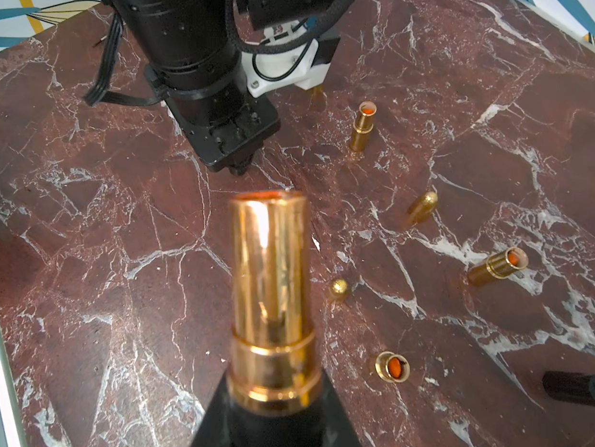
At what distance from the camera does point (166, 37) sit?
0.16 metres

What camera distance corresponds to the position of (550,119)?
0.38 metres

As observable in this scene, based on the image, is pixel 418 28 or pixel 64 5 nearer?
pixel 418 28

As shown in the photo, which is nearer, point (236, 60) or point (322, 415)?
point (322, 415)

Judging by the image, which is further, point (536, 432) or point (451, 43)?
point (451, 43)

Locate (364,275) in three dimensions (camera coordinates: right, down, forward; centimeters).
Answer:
(6.1, 4.4, 31.8)

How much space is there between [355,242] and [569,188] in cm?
22.4

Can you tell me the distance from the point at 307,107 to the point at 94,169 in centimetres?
25.8

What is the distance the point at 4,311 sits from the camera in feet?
0.99

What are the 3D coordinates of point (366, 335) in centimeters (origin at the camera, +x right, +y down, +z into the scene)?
(5.9, 9.1, 30.0)

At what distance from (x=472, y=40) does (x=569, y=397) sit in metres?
0.37

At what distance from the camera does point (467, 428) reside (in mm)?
279

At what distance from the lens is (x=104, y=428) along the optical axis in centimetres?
27.2

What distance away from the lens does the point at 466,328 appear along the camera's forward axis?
11.96 inches

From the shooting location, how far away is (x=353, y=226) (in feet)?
1.09

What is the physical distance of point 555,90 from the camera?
0.39 meters

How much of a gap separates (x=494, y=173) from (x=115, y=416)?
1.382ft

